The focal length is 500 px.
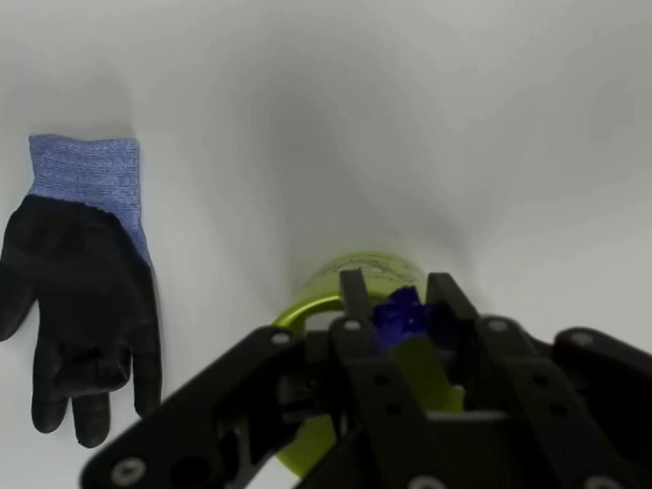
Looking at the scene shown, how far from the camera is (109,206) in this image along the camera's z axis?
0.960 ft

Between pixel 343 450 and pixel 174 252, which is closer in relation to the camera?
pixel 343 450

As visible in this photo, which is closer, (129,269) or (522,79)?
(522,79)

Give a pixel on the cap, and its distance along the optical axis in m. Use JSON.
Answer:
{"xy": [400, 315], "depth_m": 0.171}

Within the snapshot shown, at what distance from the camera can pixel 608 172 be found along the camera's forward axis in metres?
0.26

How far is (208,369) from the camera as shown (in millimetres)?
107

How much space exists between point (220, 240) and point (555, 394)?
0.23 meters

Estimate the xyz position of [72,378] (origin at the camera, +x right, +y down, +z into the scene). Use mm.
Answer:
(-155, 82, 298)

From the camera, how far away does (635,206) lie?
25.9 cm

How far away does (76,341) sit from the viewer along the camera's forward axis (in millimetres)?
300

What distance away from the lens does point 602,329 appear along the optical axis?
0.887ft

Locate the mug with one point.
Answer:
(370, 265)

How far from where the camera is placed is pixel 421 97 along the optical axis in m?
0.27

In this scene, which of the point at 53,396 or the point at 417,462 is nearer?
the point at 417,462

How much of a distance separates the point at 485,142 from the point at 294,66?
0.11 meters

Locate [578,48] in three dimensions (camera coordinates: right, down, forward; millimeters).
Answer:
(125, -97, 253)

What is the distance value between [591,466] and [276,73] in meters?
0.25

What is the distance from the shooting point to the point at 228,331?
0.30m

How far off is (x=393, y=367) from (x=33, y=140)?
0.29m
